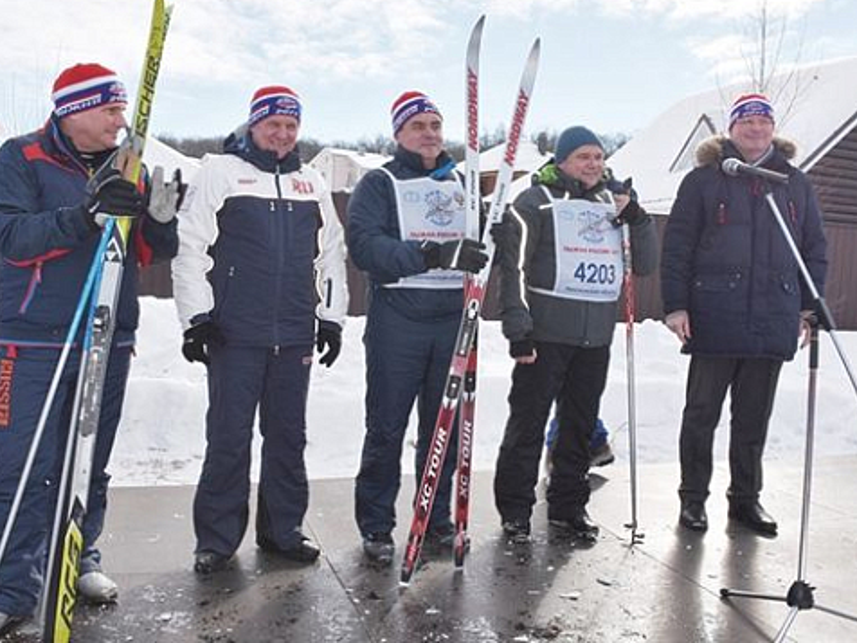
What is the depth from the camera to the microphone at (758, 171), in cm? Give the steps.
Edge pixels: (720, 164), (788, 176)
True size parallel to the image plane ≈ 28.4 cm
Size in pixels = √((788 − 720)² + (176 − 164)²) = 69 px
Focal length ≈ 780 px
Distance from the camera = focal length × true size / size in pixels = 780 × 28.4 / 69 = 321.0 cm
